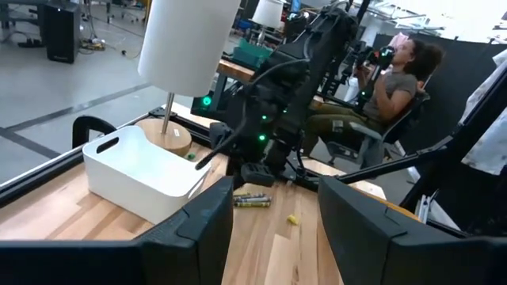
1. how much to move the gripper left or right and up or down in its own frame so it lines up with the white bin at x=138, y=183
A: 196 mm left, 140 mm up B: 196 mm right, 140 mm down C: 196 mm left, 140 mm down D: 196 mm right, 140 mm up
C: 196 mm left, 140 mm down
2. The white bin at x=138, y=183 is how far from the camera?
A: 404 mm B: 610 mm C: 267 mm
A: 404 mm
